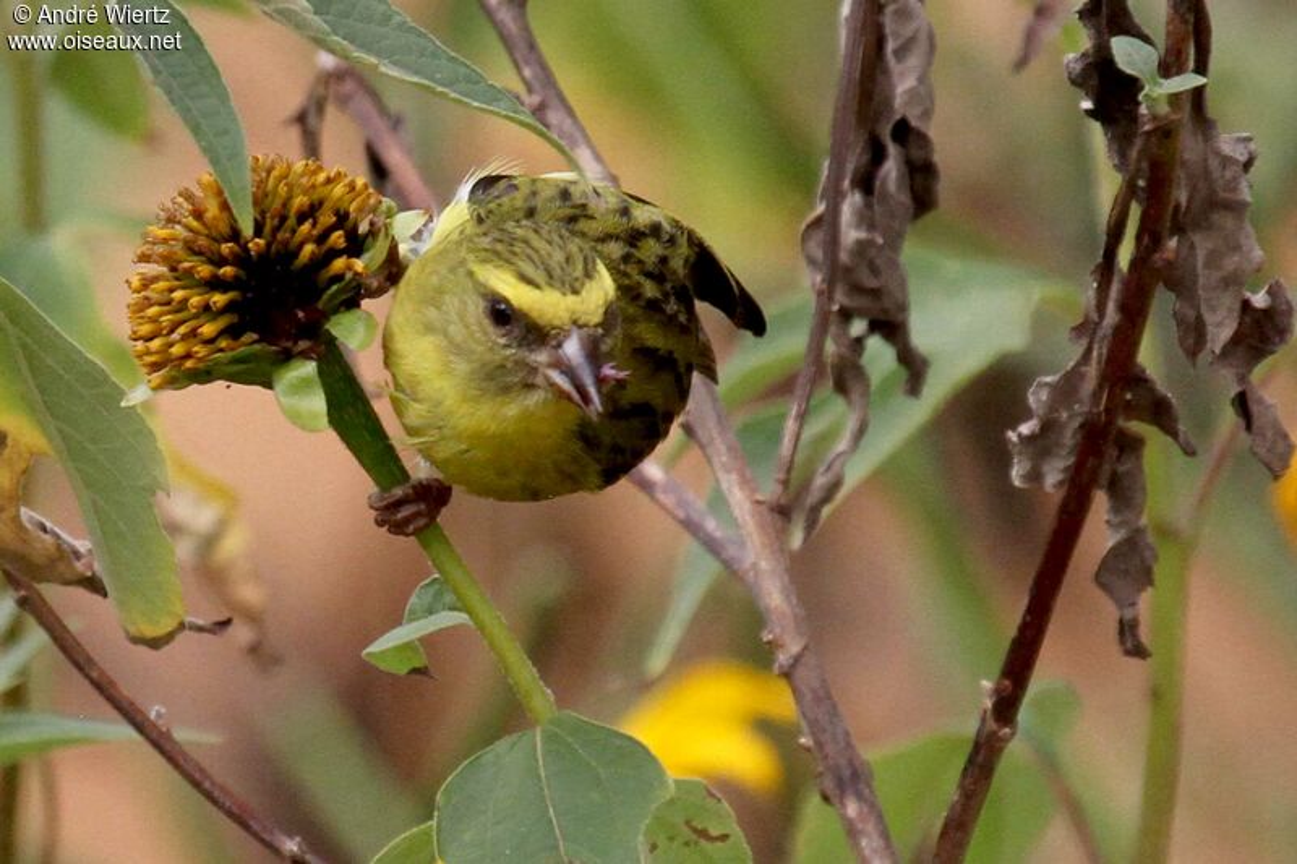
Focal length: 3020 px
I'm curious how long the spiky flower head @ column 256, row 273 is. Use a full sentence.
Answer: Lengthwise, the spiky flower head @ column 256, row 273 comes in at around 3.9 centimeters.
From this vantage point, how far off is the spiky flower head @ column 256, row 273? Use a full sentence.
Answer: The camera is separated from the spiky flower head @ column 256, row 273 by 40.0 centimeters.
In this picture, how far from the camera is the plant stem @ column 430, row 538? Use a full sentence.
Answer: In this image, the depth of the plant stem @ column 430, row 538 is roughly 40.6 centimeters.
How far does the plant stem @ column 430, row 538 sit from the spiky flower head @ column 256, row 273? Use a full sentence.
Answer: The distance separating the spiky flower head @ column 256, row 273 and the plant stem @ column 430, row 538 is roughly 4.2 centimeters.
